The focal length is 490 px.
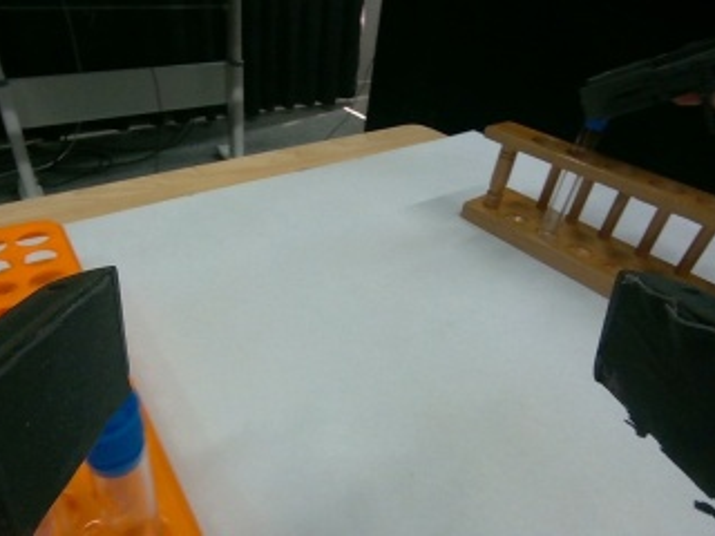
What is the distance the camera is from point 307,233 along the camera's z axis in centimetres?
40.0

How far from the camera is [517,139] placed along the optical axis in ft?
1.296

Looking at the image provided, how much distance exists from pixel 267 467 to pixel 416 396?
0.306 feet

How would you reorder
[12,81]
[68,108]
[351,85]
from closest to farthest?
[12,81]
[68,108]
[351,85]

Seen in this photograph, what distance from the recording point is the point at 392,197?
1.556 feet

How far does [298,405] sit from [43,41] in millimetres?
1840

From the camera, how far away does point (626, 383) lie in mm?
85

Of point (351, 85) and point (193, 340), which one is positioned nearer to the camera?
point (193, 340)

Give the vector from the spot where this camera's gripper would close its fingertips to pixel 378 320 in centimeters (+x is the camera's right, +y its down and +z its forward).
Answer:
(1.4, 2.7, 20.9)

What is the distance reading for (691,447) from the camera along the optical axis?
0.243ft

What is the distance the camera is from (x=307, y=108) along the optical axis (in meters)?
2.562

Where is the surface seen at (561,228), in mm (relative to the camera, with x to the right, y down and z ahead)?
(173, -33, 430)

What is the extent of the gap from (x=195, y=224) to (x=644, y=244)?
36.0cm

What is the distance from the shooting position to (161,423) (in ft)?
0.776

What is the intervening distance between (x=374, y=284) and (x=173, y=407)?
0.165 m

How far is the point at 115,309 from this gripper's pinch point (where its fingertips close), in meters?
0.054

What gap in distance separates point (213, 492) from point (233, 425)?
0.118 ft

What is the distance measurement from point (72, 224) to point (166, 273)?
0.345 feet

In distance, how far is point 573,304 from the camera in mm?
366

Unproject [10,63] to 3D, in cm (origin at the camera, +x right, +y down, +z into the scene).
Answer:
(-114.8, -67.7, 149.8)

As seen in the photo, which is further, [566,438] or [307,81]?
[307,81]

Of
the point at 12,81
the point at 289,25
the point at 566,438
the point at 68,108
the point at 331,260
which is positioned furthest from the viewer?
the point at 289,25

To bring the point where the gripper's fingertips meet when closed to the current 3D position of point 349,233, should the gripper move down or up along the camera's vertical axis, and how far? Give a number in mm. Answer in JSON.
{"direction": "up", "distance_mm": 37}

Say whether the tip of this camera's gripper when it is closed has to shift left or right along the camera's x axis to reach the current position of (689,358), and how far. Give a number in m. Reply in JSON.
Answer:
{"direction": "right", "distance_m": 0.048}

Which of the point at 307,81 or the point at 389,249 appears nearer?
the point at 389,249

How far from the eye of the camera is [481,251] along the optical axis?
1.351ft

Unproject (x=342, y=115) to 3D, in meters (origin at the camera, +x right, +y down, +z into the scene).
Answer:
(-0.081, -0.798, 2.533)
